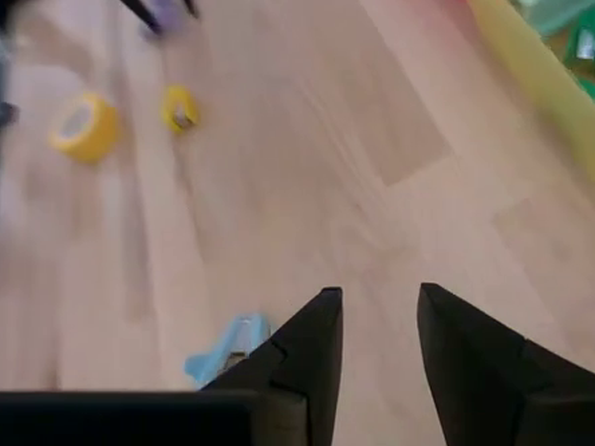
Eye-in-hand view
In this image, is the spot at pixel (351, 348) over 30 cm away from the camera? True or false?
False.
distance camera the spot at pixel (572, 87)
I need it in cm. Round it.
Approximately 17 cm.
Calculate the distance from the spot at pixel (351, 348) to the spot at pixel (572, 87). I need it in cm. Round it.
I get 17 cm.
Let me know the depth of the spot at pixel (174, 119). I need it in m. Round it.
The spot at pixel (174, 119) sits about 0.37 m away.
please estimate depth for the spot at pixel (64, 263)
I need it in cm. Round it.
It's roughly 37 cm from the lens.
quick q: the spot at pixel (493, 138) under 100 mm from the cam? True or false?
False.
